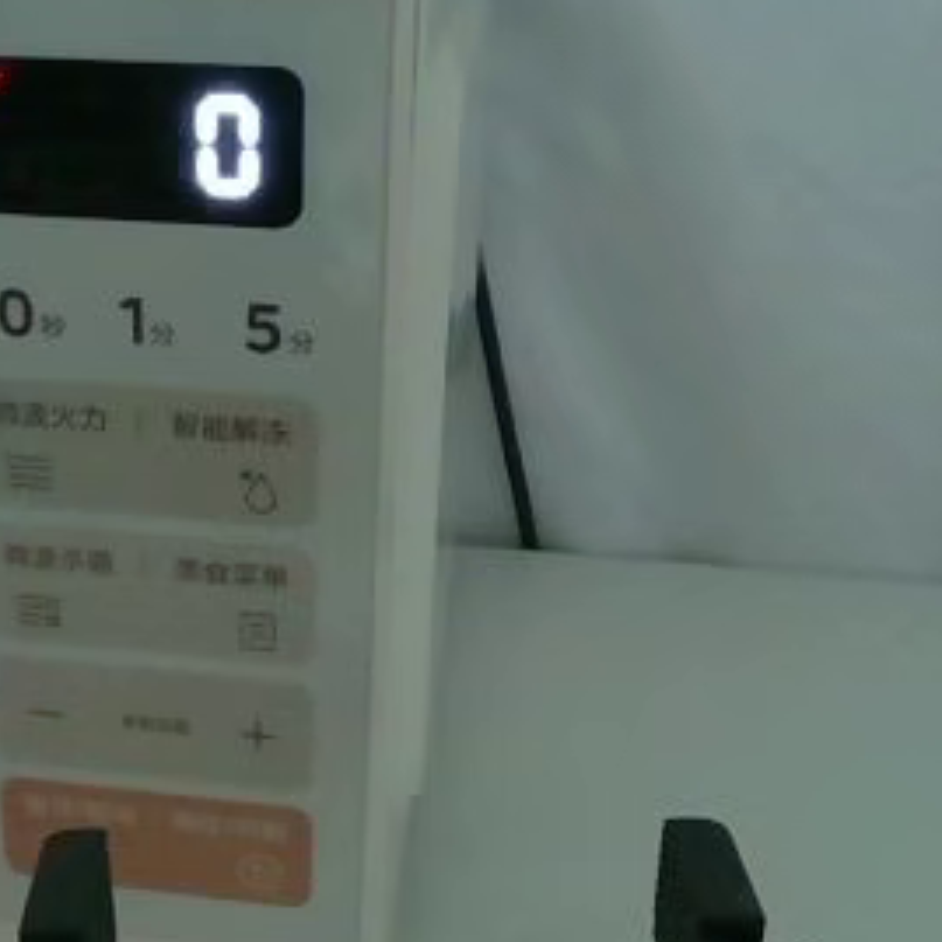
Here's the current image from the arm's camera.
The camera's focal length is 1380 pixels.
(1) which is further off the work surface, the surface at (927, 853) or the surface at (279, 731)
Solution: the surface at (279, 731)
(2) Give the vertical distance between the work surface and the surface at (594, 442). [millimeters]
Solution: about 44 mm
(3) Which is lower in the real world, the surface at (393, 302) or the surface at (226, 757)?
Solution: the surface at (226, 757)
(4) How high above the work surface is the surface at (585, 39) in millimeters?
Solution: about 195 mm
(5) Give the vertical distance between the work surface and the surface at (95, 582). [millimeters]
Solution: about 144 mm
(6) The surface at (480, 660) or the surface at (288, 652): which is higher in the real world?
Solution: the surface at (288, 652)
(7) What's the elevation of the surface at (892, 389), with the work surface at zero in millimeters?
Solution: about 77 mm
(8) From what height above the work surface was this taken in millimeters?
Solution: about 265 mm
